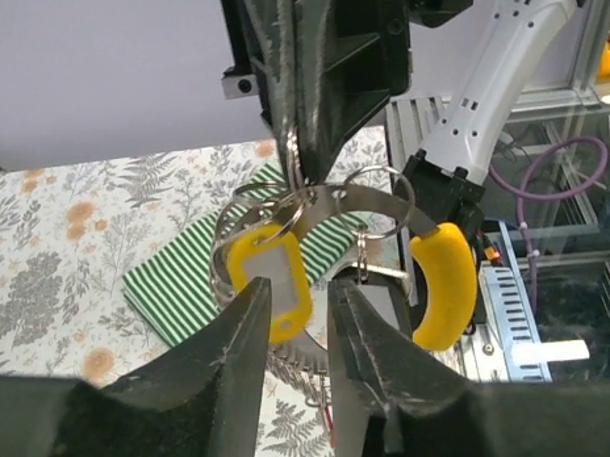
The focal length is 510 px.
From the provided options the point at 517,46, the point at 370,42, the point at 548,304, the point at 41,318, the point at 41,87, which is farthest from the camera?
the point at 41,87

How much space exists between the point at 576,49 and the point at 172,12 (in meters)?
0.593

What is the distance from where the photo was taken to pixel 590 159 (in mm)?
683

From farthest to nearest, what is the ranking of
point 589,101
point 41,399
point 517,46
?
point 589,101
point 517,46
point 41,399

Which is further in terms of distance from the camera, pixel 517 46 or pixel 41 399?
pixel 517 46

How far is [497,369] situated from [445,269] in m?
0.416

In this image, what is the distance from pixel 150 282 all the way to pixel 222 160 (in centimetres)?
25.1

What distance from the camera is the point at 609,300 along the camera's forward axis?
54.8 cm

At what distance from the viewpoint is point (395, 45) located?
19.4 centimetres

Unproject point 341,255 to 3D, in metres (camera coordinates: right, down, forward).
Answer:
(0.045, 0.034, 0.643)

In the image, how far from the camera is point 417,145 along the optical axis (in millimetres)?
757

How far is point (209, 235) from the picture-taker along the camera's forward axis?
68.8 centimetres

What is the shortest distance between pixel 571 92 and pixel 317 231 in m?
0.460

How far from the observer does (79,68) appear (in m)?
0.796

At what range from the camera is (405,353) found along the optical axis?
88 mm

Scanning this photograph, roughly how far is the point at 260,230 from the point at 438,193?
1.271 feet

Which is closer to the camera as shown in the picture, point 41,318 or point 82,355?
point 82,355

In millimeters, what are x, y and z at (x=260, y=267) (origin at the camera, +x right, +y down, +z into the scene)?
(-12, 11, 144)

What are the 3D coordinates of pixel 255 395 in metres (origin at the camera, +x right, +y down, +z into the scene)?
(-0.012, 0.040, 0.123)

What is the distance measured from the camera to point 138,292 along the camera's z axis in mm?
642

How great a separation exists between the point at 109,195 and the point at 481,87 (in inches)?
22.94

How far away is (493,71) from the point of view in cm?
48.0
